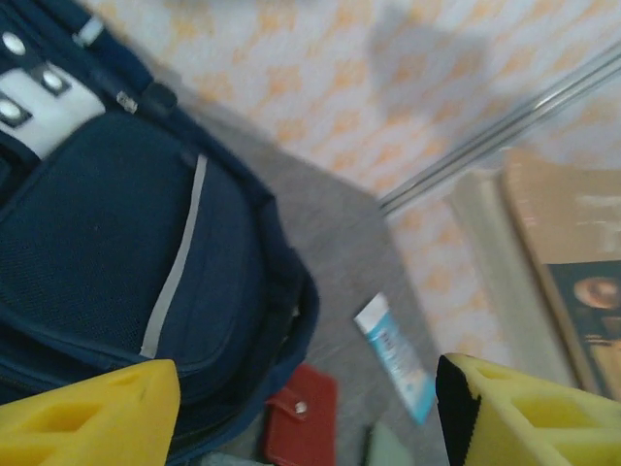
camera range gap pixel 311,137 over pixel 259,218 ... 22.9 cm
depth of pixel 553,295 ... 18.5 cm
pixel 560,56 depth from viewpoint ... 60.4 cm
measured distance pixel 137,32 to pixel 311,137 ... 29.8 cm
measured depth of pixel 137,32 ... 41.1 cm
